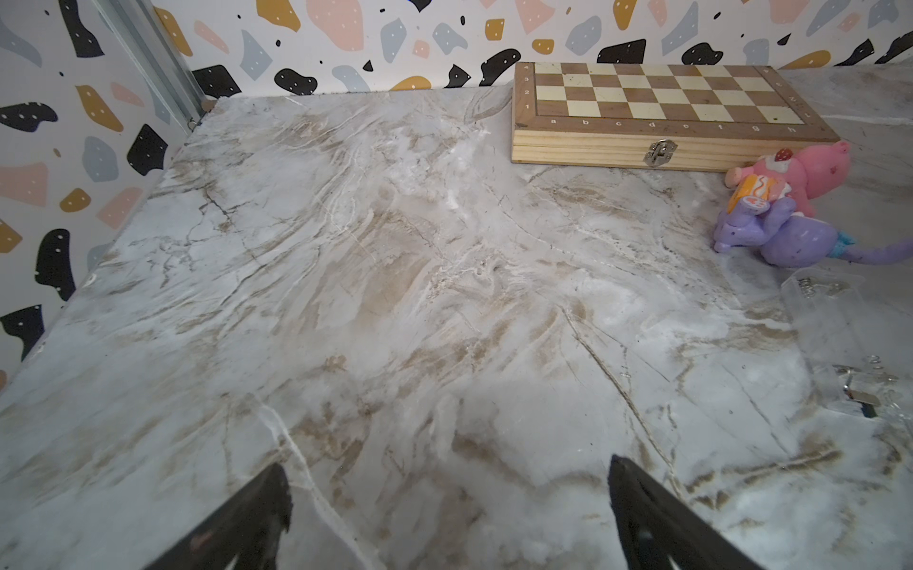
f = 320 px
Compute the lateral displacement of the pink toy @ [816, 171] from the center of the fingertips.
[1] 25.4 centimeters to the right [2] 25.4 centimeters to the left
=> 1
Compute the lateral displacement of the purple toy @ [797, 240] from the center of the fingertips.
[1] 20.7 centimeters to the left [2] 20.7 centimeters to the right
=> 2
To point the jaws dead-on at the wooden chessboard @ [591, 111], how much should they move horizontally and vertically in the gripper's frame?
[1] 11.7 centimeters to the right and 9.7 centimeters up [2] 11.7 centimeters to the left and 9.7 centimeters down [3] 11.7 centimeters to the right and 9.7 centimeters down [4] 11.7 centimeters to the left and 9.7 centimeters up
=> 1
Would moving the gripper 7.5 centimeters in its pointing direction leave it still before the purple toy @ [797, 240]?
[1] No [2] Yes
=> 2
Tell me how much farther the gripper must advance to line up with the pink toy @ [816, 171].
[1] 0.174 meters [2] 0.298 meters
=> 1
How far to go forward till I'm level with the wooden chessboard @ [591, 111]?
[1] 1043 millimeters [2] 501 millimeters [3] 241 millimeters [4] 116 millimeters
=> 3
